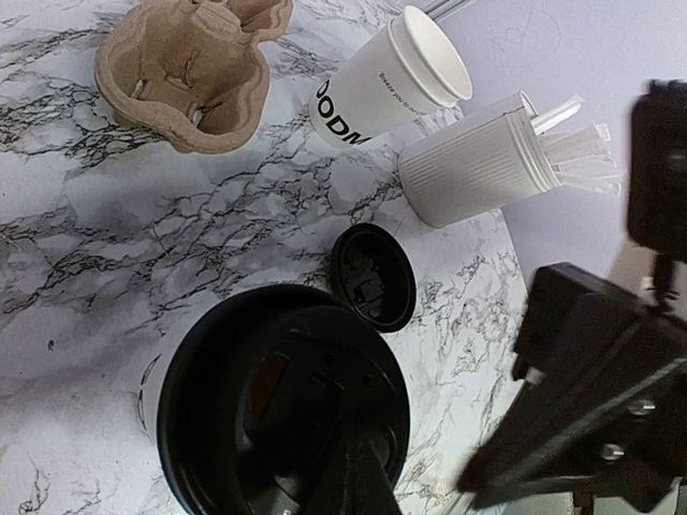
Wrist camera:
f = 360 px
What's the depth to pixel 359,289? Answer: Approx. 28.8 cm
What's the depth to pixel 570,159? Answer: Approx. 27.3 cm
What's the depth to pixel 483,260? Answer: Approx. 49.4 cm
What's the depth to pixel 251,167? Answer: Approx. 24.9 cm
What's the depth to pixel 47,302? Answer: Approx. 13.6 cm
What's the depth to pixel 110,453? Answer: Approx. 13.8 cm
